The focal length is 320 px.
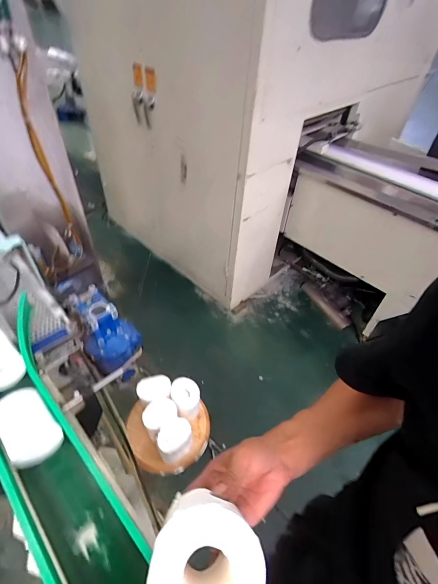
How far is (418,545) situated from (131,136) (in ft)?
6.185

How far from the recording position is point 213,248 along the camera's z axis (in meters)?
1.808

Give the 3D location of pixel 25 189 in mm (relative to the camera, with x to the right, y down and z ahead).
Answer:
(-909, -480, 1493)

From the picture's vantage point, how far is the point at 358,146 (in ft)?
5.445

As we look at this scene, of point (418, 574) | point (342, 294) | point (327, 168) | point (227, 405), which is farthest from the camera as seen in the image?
point (342, 294)

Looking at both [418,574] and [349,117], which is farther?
[349,117]

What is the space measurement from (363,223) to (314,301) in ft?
2.447

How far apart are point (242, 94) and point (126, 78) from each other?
0.652 meters

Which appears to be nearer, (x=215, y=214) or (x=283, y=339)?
(x=215, y=214)

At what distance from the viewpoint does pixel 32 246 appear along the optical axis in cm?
167.1

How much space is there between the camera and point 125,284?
2030 millimetres

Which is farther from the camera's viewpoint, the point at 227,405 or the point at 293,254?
the point at 293,254

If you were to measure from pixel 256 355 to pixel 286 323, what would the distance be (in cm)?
27.9

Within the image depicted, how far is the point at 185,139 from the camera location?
1.466 metres

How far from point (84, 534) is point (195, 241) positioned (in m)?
1.468

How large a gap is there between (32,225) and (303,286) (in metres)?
1.647

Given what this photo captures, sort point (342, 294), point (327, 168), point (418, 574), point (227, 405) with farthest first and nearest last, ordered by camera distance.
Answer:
point (342, 294) → point (227, 405) → point (327, 168) → point (418, 574)

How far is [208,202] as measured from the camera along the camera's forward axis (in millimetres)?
1609

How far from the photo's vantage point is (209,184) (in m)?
1.526

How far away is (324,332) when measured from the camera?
1.956 metres

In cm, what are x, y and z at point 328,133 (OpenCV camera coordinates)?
(55.5, -80.3, 161.3)

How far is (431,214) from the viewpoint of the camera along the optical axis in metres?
1.338

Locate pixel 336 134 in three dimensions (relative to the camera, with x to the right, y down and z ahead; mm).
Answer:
(605, -807, 1632)
